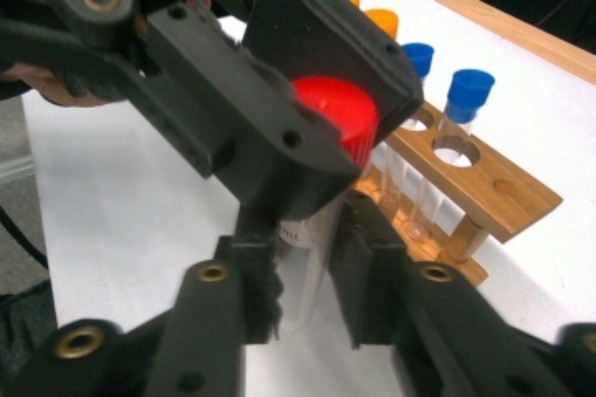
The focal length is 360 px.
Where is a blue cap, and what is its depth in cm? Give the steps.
Location: (471, 85)
Edge pixels: (465, 107), (476, 70)
Span in pixels = sqrt((476 - 465)^2 + (107 - 70)^2) = 39 px
Actual span ≈ 1.6 cm
Distance from the camera = focal length * actual span / span in pixels = 360 * 1.6 / 39 = 14.8 cm
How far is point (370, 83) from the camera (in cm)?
7.0
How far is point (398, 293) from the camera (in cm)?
7.4
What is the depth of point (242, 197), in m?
0.076
